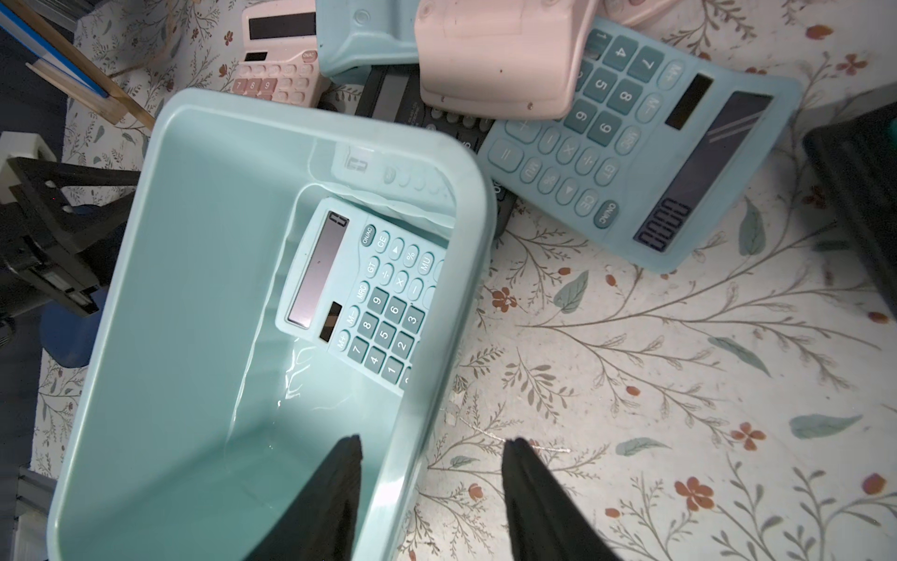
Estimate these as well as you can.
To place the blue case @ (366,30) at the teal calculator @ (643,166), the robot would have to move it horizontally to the right in the image.
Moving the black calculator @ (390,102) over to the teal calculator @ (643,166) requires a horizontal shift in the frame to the right.
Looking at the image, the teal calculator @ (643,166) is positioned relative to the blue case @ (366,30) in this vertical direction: down.
